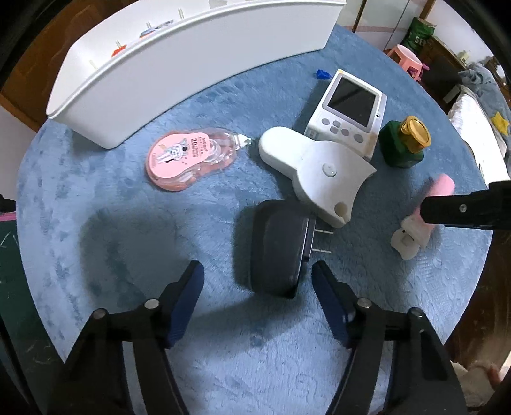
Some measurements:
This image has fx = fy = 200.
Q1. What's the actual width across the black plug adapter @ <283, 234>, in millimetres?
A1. 34 millimetres.

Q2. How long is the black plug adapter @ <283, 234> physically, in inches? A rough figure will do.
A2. 2 inches.

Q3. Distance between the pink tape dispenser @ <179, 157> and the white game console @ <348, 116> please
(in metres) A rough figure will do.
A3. 0.13 metres.

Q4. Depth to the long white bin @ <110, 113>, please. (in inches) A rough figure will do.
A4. 4 inches.

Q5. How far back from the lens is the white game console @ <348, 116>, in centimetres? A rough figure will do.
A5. 13 centimetres.

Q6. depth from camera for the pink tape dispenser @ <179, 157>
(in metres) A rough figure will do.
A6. 0.13 metres.

